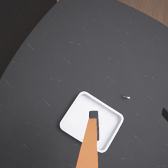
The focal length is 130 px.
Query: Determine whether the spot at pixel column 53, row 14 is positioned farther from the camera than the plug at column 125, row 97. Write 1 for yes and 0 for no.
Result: 1
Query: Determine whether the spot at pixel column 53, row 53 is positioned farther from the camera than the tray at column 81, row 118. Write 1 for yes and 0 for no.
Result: 1
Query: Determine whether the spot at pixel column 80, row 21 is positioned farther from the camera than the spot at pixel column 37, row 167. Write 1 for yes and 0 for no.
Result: 1
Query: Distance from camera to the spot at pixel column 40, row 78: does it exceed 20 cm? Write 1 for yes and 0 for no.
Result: 1
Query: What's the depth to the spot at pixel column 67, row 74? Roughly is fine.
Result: Approximately 47 cm.
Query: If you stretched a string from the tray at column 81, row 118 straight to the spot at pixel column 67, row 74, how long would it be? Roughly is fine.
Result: Approximately 16 cm.
